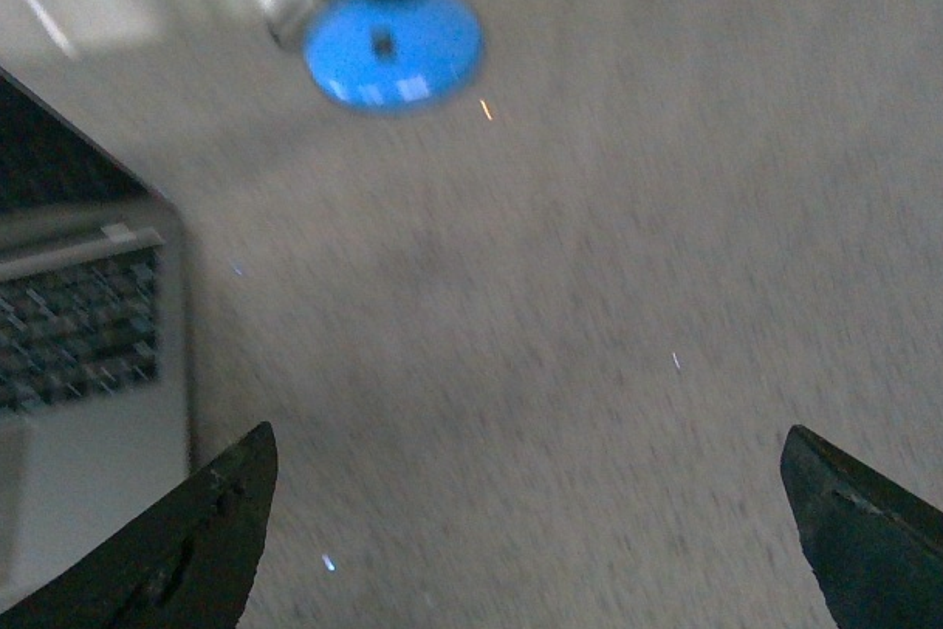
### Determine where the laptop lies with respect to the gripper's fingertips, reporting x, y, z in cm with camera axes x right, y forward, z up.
(-24.1, 26.9, 3.0)

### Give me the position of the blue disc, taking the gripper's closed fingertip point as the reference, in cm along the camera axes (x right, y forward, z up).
(-6.7, 34.1, 20.1)

